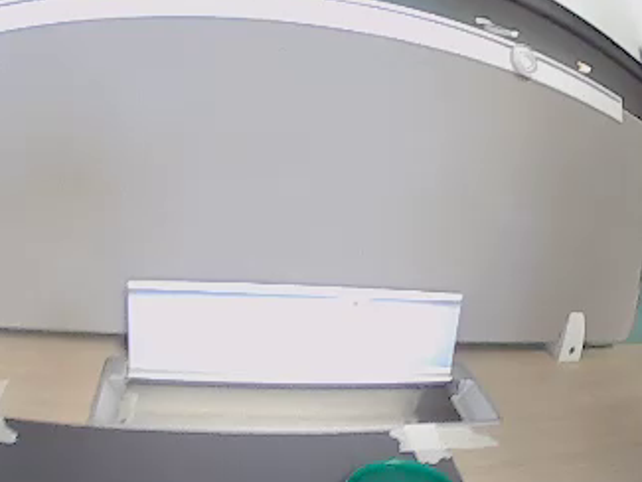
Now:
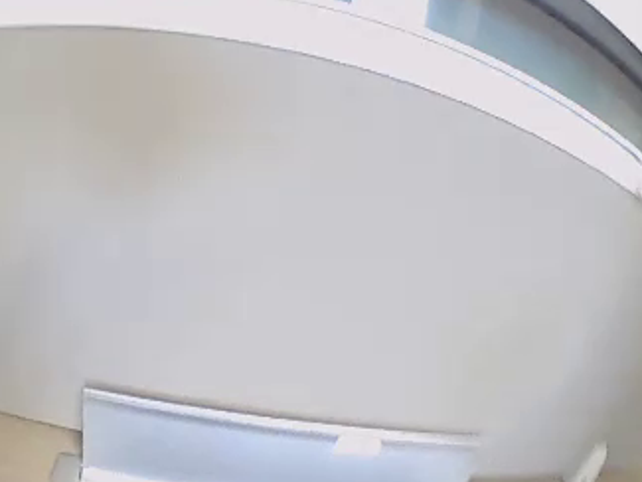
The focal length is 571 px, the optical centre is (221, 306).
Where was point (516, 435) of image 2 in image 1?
[488, 296]
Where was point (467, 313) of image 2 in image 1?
[411, 179]
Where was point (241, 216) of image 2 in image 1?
[237, 123]
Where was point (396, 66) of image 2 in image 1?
[321, 14]
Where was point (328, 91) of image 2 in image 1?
[281, 35]
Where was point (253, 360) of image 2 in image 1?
[259, 237]
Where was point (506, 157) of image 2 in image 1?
[409, 61]
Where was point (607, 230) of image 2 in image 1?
[507, 105]
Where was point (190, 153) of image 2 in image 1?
[198, 84]
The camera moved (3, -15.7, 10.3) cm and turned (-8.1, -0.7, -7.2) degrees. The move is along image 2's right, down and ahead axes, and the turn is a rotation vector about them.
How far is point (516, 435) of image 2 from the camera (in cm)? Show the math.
In image 1: (488, 296)
Lens distortion: too large to triangulate
Estimated depth: about 39.7 cm
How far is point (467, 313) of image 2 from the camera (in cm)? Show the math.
In image 1: (411, 179)
Lens distortion: too large to triangulate
Estimated depth: about 33.5 cm
